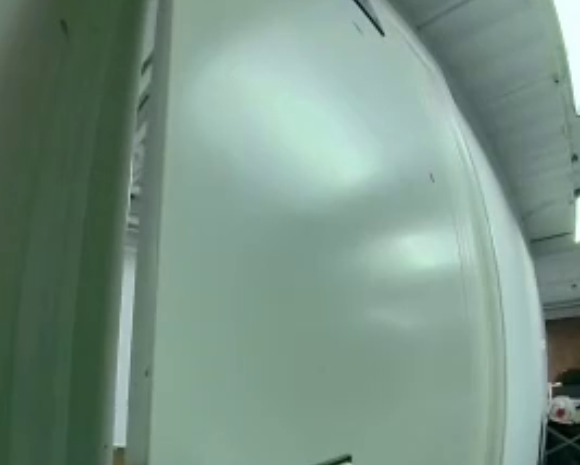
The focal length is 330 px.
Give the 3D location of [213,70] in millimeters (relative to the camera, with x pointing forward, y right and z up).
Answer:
(153, -31, 78)

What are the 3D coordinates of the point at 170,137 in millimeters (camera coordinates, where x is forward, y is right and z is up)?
(123, -43, 38)

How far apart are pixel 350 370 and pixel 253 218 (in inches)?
3.50

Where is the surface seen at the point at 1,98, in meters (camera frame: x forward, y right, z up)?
(0.113, -0.124, 0.072)

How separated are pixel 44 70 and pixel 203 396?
0.177 metres

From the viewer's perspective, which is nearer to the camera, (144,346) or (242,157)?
(144,346)

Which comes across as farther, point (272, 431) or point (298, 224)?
point (298, 224)

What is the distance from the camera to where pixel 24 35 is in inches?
5.23

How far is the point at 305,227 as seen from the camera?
0.161 meters

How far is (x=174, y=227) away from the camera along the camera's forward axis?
11.3cm

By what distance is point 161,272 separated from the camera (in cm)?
10.4

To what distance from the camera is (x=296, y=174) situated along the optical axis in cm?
16.9

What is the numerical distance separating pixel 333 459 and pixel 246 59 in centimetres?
20.5

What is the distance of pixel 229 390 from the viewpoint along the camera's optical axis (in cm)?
11.0

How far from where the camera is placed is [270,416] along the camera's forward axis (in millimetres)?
120

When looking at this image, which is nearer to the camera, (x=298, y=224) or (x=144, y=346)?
(x=144, y=346)

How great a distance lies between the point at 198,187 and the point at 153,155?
0.86 inches

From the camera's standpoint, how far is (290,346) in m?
0.136

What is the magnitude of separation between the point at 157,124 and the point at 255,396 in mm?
114

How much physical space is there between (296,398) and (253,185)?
0.093 metres

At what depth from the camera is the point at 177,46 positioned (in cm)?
14.2
